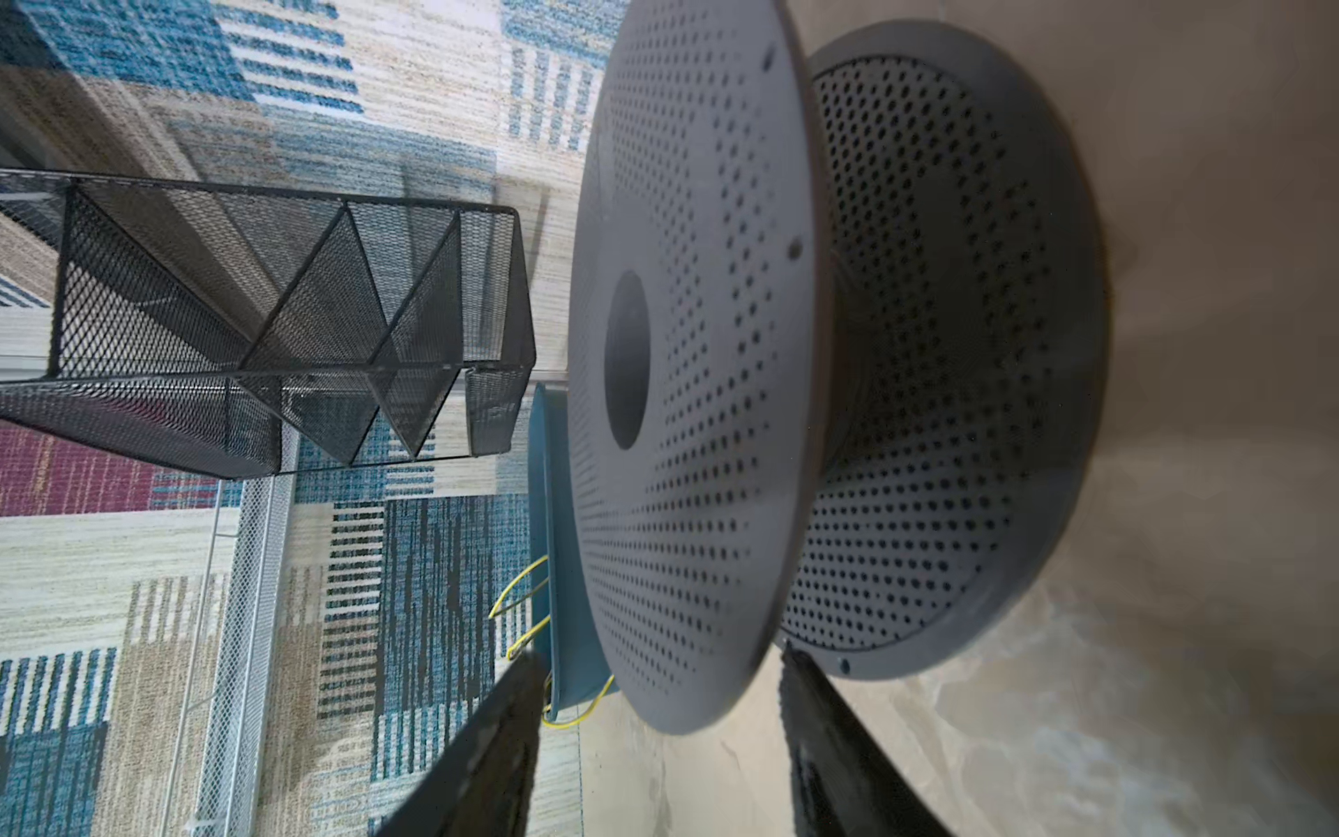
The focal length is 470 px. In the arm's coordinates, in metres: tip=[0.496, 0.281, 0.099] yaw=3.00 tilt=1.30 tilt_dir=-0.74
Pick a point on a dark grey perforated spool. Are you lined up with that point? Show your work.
Dark grey perforated spool: at (964, 231)
Spot straight below the gripper: (696, 675)
Error right in the picture ≈ 0.018 m
Error up in the picture ≈ 0.091 m
Picture right, in the arm's axes = (cos(yaw), sin(yaw)) = (cos(3.00), sin(3.00)) = (-0.990, 0.141)
Picture up, in the arm's axes = (-sin(yaw), cos(yaw)) = (-0.141, -0.990)
Move = error right * picture right + error up * picture up = 0.018 * (-0.990, 0.141) + 0.091 * (-0.141, -0.990) = (-0.031, -0.088) m
New position = tip + move = (0.496, 0.281) + (-0.031, -0.088) = (0.465, 0.193) m
Length of the move = sqrt((-0.031)^2 + (-0.088)^2) = 0.093 m
Lined up (within 0.02 m)? 0.093 >= 0.02, so no
